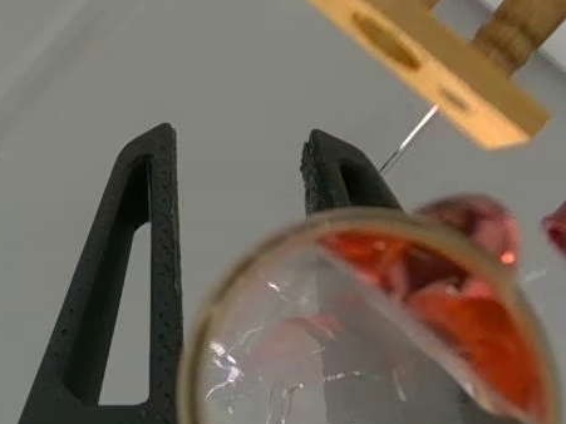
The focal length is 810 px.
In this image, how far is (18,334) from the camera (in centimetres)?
43.0

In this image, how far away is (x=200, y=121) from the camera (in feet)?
1.386

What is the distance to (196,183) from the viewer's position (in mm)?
425

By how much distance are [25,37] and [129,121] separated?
0.238ft

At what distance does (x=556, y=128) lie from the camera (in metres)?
0.428

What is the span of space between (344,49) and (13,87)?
17.6cm

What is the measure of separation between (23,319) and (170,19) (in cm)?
18.0

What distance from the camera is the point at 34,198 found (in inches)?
16.70

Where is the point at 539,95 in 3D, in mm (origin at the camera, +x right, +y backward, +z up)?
(127, -428, 59)

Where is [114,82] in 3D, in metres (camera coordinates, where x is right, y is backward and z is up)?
(-0.090, -0.420, 0.069)

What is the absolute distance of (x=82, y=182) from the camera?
1.390 feet

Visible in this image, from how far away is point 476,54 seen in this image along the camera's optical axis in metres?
0.200

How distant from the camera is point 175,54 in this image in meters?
0.419

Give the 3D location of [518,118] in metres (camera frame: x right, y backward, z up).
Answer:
(0.055, -0.200, 0.022)

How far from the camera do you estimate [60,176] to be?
16.66 inches
